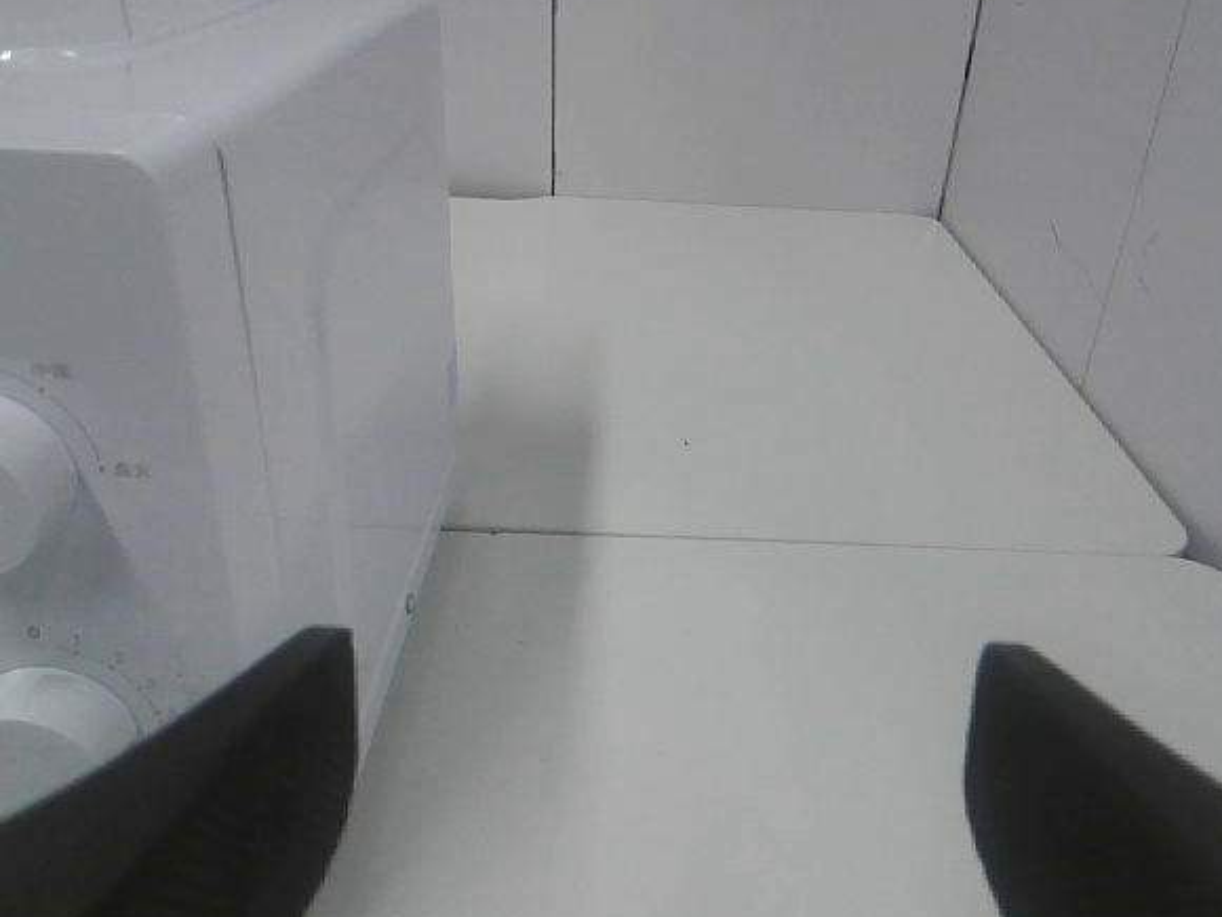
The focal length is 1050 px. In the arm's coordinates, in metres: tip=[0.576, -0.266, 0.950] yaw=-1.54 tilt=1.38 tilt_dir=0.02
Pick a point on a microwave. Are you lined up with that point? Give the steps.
Microwave: at (211, 391)
Where the gripper would land if lowered straight down: below the picture
Gap right in the picture ≈ -0.095 m
Gap up in the picture ≈ 0.113 m
Picture right, in the arm's axes = (cos(yaw), sin(yaw)) = (cos(-1.54), sin(-1.54)) = (0.031, -1.000)
Picture up, in the arm's axes = (-sin(yaw), cos(yaw)) = (1.000, 0.031)
Move = gap right × picture right + gap up × picture up = -0.095 × (0.031, -1.000) + 0.113 × (1.000, 0.031) = (0.110, 0.099) m
Target = tip + move = (0.576, -0.266) + (0.110, 0.099) = (0.686, -0.167) m
Distance to move = √(0.110² + 0.099²) = 0.148 m
Lined up (within 0.02 m)? 0.148 ≥ 0.02, so no
